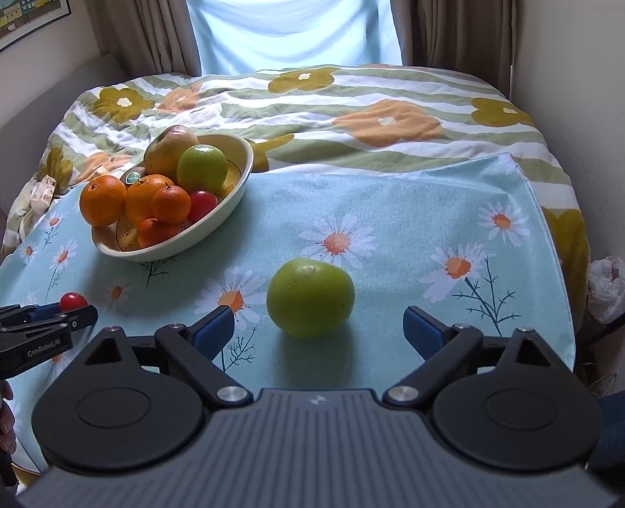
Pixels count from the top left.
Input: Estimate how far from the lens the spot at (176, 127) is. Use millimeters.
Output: 289 mm
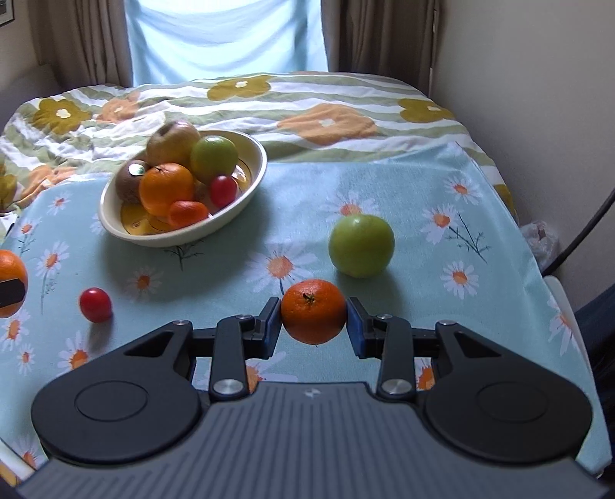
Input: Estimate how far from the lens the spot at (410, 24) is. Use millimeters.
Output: 1053 mm
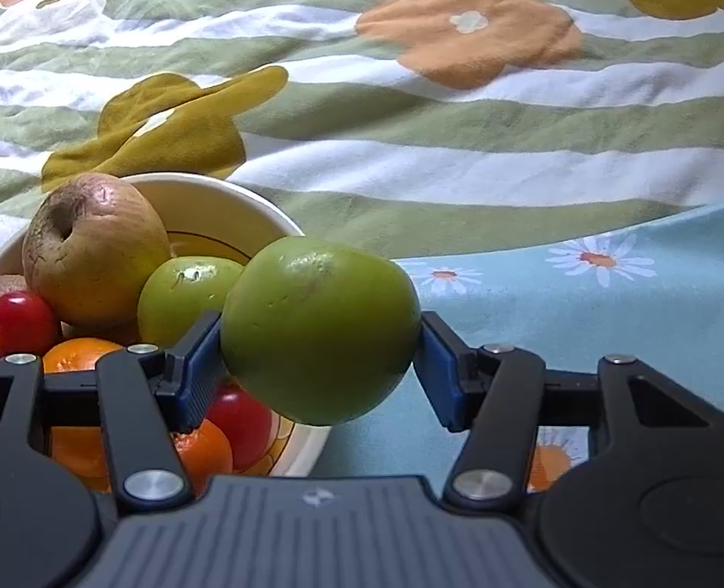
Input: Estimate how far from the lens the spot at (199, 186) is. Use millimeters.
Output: 262 mm
